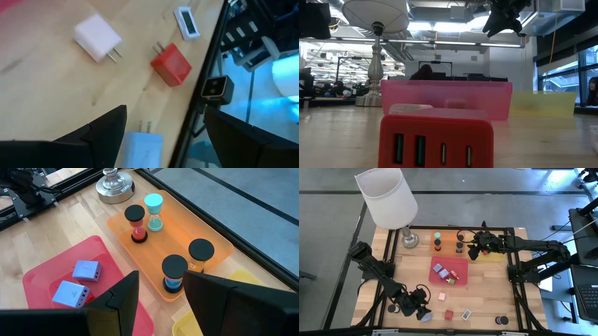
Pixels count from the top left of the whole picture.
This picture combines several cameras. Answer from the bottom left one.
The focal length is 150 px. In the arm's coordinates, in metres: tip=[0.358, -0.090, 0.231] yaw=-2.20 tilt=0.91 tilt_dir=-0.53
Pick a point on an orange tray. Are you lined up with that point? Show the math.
Orange tray: pixel (214, 238)
Going straight down, the gripper lands at: (167, 320)
Offset right in the picture ≈ 0.136 m
Offset up in the picture ≈ 0.198 m
Picture right, in the arm's axes = (cos(yaw), sin(yaw)) = (cos(-2.20), sin(-2.20)) = (-0.589, -0.808)
Picture up, in the arm's axes = (-sin(yaw), cos(yaw)) = (0.808, -0.589)
Move = offset right × picture right + offset up × picture up = 0.136 × (-0.589, -0.808) + 0.198 × (0.808, -0.589) = (0.080, -0.227) m
New position = tip + move = (0.358, -0.090) + (0.080, -0.227) = (0.438, -0.317) m
Length of the move = √(0.080² + (-0.227)²) = 0.241 m
Lined up (within 0.02 m)? 0.241 ≥ 0.02, so no
